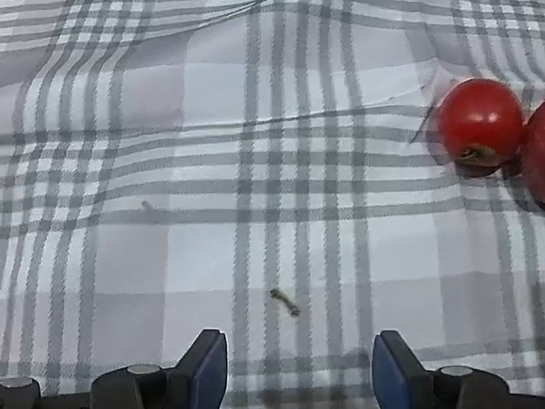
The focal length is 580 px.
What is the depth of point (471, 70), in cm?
24.7
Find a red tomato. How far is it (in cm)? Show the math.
Location: (478, 116)
Endpoints: (454, 87), (507, 159)
Span in the image = √((507 − 454)² + (159 − 87)²) = 89 px
Actual span ≈ 3.4 cm
Depth = focal length × actual span ÷ span in the image = 580 × 3.4 ÷ 89 = 22.2 cm
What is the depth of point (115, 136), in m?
0.229
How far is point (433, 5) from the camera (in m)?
0.265
